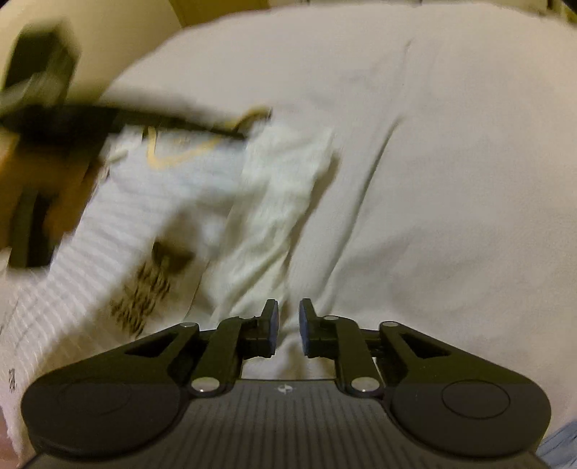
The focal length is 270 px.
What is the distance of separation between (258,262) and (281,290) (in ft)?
0.108

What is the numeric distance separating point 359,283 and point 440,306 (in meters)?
0.065

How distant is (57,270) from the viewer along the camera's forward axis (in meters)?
0.331

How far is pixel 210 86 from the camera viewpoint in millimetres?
438

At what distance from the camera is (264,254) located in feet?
0.750

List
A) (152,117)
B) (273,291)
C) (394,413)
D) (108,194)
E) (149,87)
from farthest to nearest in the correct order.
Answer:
(149,87), (108,194), (273,291), (152,117), (394,413)

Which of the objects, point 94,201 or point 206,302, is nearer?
point 206,302

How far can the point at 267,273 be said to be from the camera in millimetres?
220

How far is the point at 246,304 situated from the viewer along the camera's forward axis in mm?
209

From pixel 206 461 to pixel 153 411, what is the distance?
17mm

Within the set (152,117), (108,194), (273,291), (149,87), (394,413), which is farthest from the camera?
(149,87)

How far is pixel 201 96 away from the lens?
429 millimetres

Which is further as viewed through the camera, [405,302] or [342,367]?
[405,302]

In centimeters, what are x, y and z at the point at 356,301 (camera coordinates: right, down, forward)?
(5.2, 4.3, 18.8)

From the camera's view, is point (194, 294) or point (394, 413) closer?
point (394, 413)

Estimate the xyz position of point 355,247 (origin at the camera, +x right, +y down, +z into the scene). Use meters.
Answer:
(0.054, 0.004, 0.206)

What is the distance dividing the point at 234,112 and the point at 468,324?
394 mm

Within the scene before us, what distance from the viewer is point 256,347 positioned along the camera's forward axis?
0.091m

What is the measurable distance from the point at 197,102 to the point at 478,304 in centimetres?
50.4

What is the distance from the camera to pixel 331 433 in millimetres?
42

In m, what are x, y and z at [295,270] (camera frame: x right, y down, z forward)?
(0.008, 0.022, 0.217)

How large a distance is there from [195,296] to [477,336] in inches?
9.23

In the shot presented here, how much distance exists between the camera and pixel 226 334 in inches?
3.33
